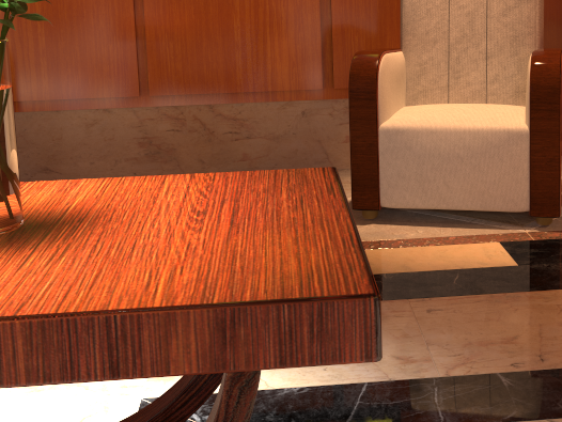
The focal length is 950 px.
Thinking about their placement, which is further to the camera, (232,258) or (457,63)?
(457,63)

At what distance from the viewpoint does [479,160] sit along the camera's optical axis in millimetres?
3204

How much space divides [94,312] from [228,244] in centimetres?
28

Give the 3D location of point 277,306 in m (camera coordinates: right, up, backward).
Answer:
(0.00, -0.11, -1.13)

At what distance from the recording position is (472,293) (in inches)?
104

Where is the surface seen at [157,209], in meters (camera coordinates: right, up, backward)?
(-0.20, 0.00, -1.57)

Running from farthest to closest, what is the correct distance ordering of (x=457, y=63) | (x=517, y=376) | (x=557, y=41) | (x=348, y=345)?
1. (x=557, y=41)
2. (x=457, y=63)
3. (x=517, y=376)
4. (x=348, y=345)

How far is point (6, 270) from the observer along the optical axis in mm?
1298

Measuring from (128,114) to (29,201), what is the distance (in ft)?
8.44

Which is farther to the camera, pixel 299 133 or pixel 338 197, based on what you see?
pixel 299 133

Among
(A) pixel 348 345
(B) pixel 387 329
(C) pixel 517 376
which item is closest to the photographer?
(A) pixel 348 345

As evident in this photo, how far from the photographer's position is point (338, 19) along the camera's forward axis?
4.06 metres

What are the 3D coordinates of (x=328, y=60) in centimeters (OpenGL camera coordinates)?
(21, 66, -413)

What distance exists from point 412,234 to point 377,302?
2.12m

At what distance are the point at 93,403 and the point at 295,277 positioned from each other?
3.52 ft

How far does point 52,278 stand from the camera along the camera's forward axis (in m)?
1.26

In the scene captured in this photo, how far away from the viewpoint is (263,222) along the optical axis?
1460mm

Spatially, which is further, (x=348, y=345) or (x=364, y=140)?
(x=364, y=140)

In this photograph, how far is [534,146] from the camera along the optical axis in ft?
10.3

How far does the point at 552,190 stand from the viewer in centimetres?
316

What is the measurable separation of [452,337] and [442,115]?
1145mm

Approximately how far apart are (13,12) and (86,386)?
41.4 inches

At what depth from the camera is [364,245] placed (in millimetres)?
3134
